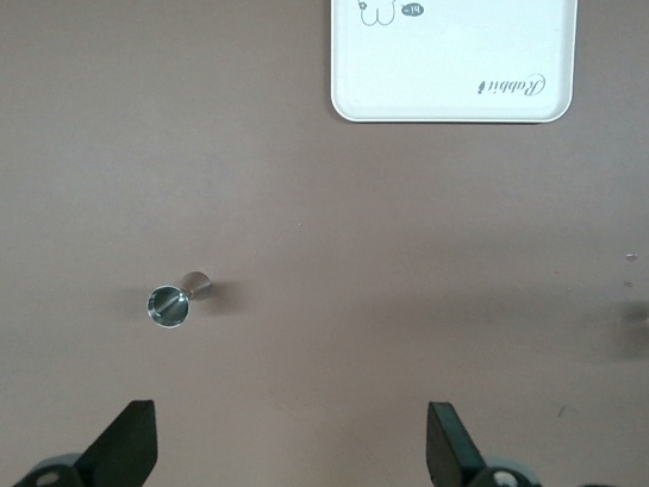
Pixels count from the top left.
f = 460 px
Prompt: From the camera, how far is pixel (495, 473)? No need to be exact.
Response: 4 in

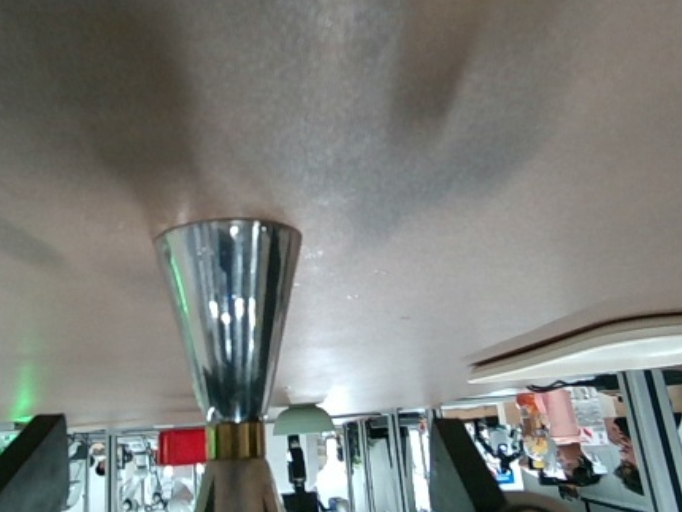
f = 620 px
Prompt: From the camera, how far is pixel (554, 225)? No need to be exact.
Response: 7 in

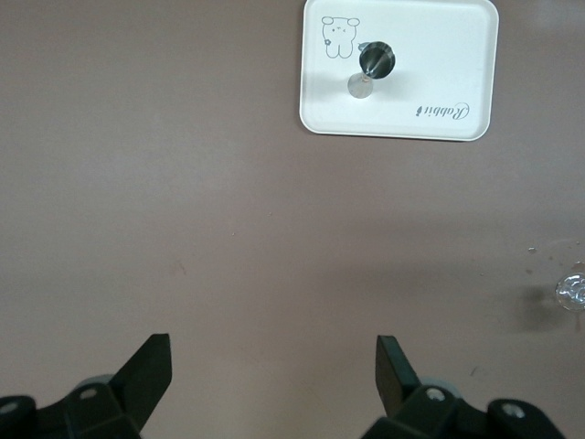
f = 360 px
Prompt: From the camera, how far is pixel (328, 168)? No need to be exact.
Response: 23 in

